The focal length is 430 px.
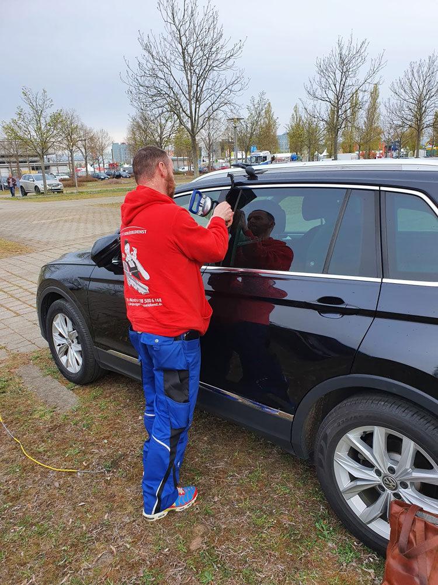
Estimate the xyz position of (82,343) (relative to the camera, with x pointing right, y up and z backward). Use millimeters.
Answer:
(-1121, -414, -3535)

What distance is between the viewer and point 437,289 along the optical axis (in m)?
1.75

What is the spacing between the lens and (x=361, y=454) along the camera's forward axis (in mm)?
1949

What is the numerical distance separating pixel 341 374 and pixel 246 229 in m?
1.02

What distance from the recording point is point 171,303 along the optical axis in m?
2.09

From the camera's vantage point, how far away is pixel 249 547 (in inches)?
82.7

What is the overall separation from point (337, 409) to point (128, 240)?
127cm

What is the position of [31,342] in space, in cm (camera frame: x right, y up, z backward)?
(-209, -56, -480)

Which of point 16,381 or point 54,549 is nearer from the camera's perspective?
point 54,549

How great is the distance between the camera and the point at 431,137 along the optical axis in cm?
2872

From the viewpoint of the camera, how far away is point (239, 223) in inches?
100.0

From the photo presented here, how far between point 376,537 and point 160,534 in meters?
1.05

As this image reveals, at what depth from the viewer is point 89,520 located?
233 cm

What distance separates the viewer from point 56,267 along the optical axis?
3689mm

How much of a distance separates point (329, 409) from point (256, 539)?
2.43ft

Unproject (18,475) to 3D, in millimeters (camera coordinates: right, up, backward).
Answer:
(-1251, -1141, -2699)

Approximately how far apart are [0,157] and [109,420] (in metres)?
84.2

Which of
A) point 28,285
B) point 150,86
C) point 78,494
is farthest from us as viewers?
point 150,86

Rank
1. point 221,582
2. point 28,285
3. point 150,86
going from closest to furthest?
point 221,582 → point 28,285 → point 150,86

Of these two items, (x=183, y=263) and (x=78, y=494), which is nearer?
(x=183, y=263)

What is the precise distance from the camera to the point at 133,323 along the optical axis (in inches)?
87.7

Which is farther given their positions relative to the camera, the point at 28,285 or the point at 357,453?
the point at 28,285

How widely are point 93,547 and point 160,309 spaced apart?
1.25m
